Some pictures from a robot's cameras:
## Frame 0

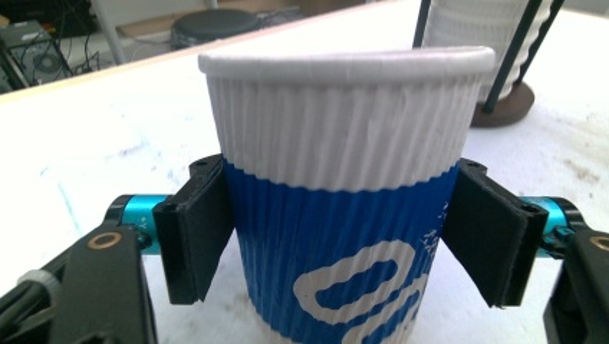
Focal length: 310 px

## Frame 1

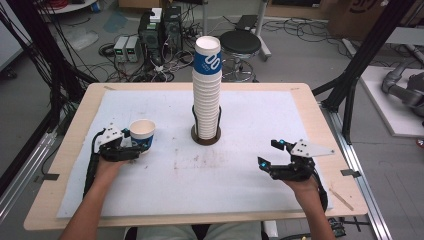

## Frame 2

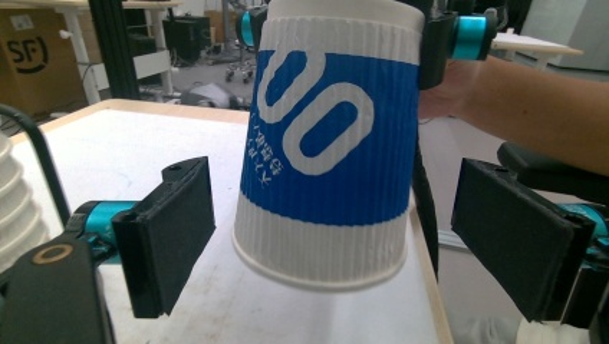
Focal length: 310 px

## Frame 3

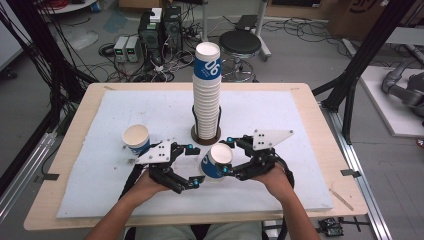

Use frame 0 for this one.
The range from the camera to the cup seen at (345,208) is 6.5cm.
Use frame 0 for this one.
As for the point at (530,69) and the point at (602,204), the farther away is the point at (530,69).
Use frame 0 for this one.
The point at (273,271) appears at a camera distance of 8.0cm.
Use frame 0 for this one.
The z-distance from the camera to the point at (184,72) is 29.5cm.
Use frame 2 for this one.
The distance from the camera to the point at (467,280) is 105.4cm.
